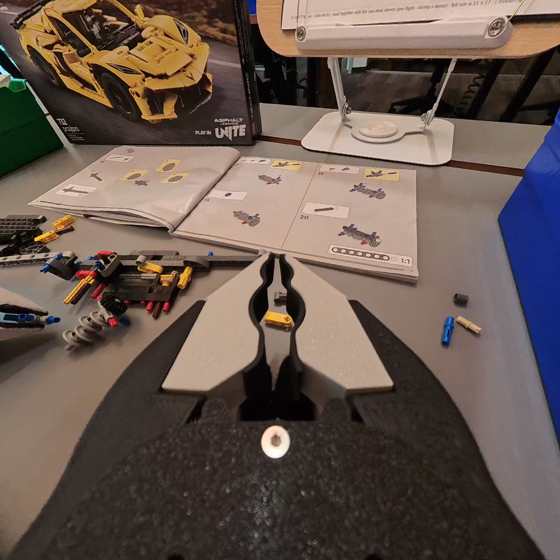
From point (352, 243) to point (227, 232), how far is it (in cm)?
14.0

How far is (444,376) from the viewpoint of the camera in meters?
0.165

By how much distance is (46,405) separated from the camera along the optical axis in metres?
0.173

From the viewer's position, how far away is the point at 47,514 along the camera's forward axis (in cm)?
4.3

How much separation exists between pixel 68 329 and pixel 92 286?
48mm

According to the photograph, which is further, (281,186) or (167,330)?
(281,186)

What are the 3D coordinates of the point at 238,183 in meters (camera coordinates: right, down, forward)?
(-0.058, -0.135, 0.330)

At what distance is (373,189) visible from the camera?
0.301 meters

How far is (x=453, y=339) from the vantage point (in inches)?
7.09

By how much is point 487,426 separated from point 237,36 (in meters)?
0.478

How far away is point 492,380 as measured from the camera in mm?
161

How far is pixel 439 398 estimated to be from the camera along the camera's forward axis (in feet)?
0.201

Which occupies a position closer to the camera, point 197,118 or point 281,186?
point 281,186

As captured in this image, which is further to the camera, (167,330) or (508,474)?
(508,474)

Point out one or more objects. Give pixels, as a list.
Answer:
- small grey pin [280,296]

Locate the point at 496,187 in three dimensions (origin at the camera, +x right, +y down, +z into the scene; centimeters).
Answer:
(26.7, -11.4, 29.0)

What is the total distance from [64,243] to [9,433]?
0.688ft

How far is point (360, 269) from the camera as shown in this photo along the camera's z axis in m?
0.223
